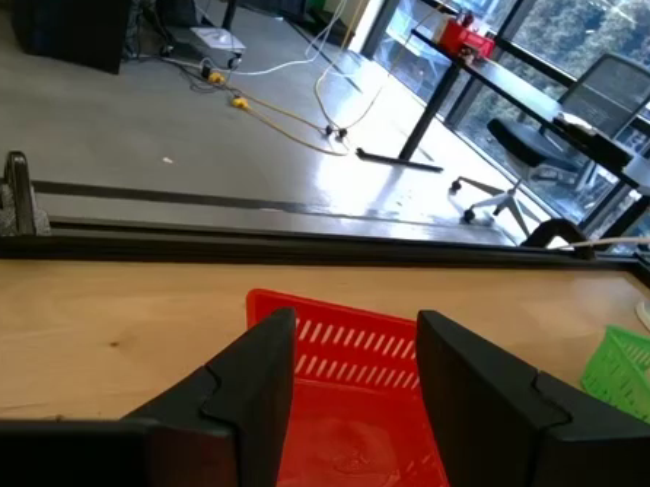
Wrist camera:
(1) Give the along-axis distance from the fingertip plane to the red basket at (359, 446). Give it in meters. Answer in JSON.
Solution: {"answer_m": 0.12}
